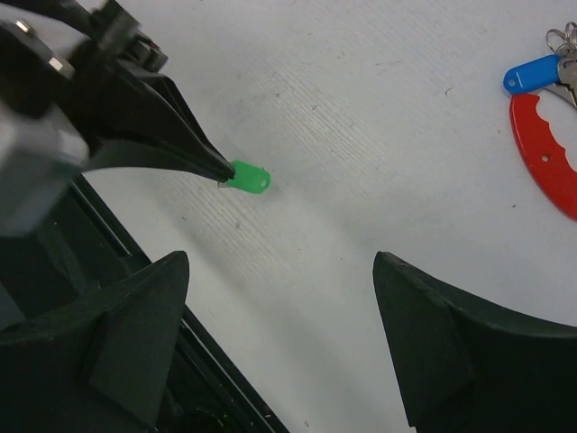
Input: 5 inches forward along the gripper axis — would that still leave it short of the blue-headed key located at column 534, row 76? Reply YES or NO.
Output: YES
